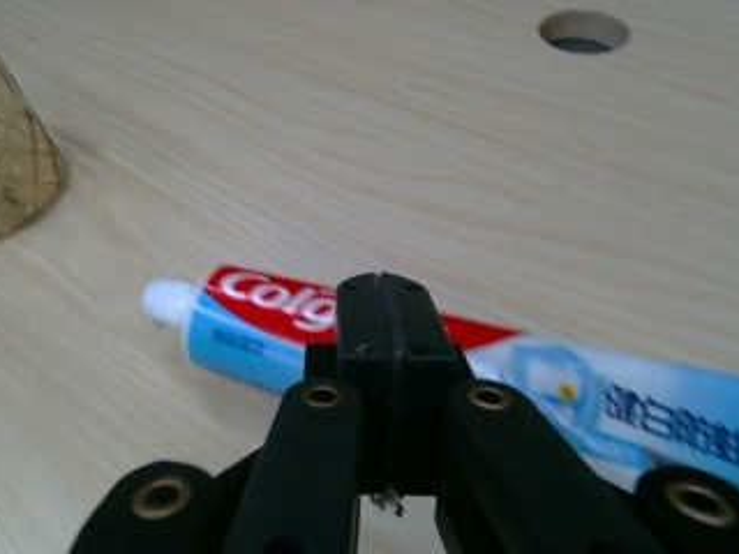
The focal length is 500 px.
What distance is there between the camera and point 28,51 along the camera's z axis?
327 mm

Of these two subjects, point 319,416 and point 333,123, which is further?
point 333,123

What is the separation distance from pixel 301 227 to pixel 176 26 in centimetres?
21.2

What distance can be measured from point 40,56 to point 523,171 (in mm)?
322

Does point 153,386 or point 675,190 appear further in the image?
point 675,190

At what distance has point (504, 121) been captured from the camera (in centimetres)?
25.6

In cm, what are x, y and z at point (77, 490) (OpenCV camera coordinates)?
(-9.8, 7.2, 15.9)

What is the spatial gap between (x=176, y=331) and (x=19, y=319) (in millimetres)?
72

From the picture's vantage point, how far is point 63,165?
0.25m

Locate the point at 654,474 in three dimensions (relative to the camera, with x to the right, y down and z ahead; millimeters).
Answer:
(32, 22, 60)

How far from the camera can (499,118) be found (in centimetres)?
25.8

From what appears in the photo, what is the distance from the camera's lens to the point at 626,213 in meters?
0.22

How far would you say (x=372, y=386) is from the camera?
3.04 inches

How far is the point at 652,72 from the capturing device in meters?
0.27

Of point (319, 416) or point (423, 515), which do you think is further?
point (423, 515)

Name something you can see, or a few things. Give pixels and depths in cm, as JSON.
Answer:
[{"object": "toothpaste", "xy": [636, 416], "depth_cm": 10.5}]

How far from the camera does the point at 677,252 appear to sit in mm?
206

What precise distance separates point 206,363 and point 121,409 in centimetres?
4.7
